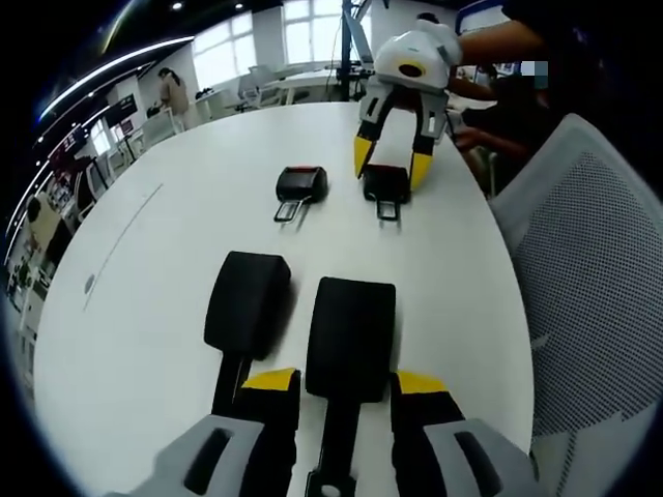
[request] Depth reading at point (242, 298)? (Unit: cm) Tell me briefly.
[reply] 13.7cm or so.
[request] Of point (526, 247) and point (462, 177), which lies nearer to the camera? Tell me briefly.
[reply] Point (526, 247), I think.
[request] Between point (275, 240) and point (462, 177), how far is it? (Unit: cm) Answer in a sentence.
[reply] My estimate is 26.9cm.
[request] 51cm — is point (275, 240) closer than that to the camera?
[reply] Yes
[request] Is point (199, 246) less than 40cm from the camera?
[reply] Yes
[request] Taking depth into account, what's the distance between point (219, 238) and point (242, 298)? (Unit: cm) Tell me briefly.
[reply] Somewhere around 11.1cm.
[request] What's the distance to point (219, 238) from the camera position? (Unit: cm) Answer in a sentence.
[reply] The depth is 21.0cm.
